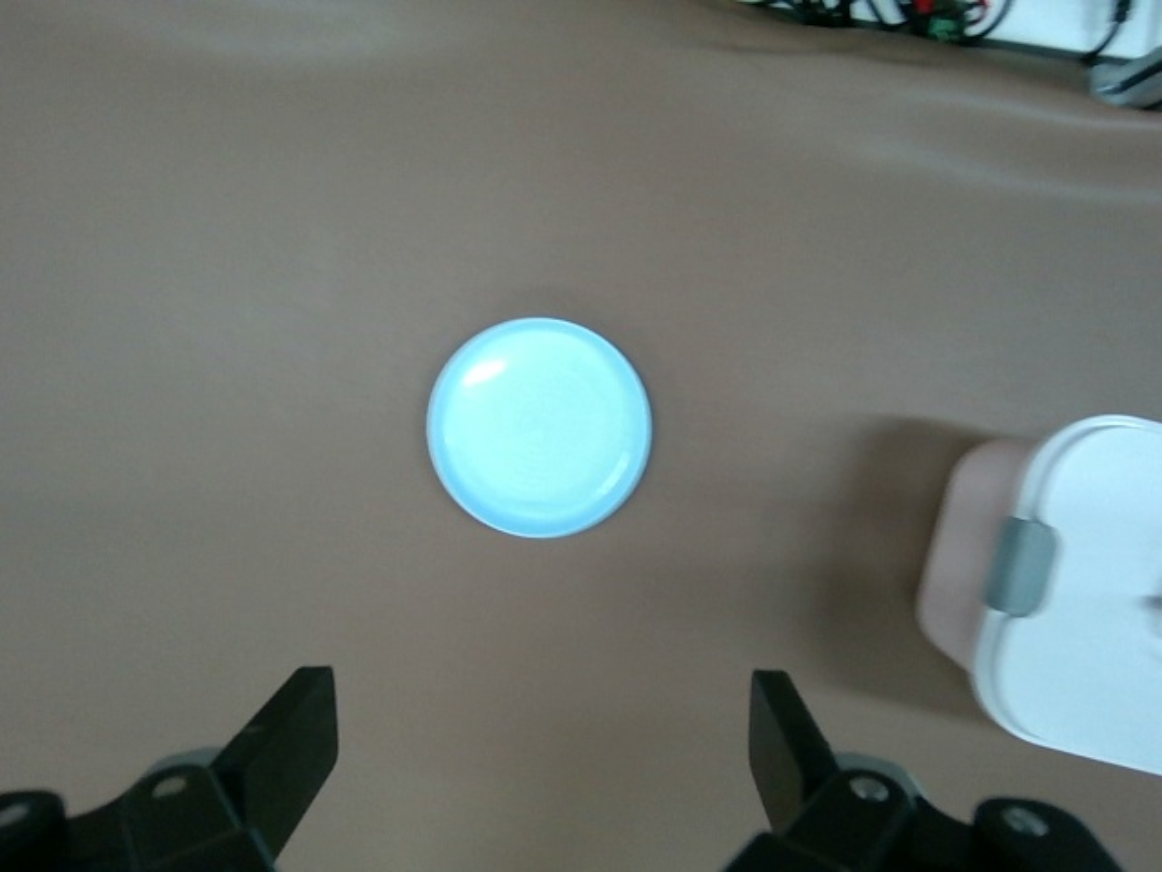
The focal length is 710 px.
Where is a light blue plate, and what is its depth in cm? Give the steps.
Pixel: (540, 427)
Edges: (426, 436), (651, 419)
Size in pixels = √((651 - 426)² + (436 - 419)²) = 226 px
Actual size ≈ 19.1 cm
Depth = focal length × actual size / size in pixels = 710 × 19.1 / 226 = 60.0 cm
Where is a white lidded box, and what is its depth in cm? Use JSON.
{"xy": [1088, 569], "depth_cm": 48.0}
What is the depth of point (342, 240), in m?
0.599
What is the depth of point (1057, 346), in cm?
62.7
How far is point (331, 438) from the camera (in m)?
0.609
